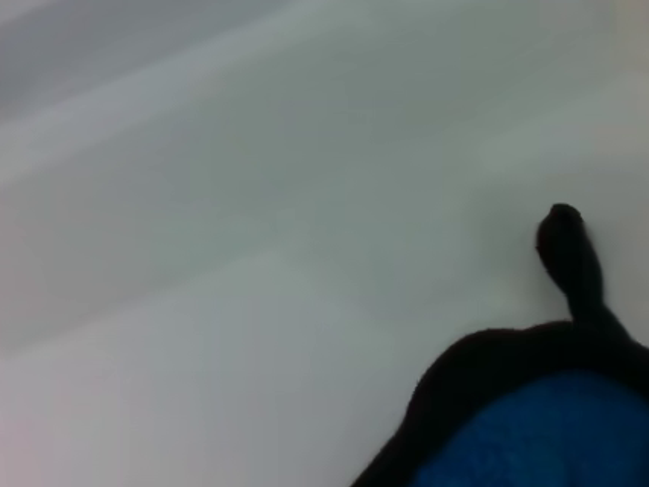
Which is closest to the camera between the spot at pixel <99, 142> and the spot at pixel <440, 276>?
=> The spot at pixel <440, 276>.
How far is the spot at pixel <389, 274> from where the picture was taken, in millimetres?
=> 242 millimeters.
Depth estimate for the spot at pixel <645, 98>, please. [millimetres]
=> 248 millimeters.
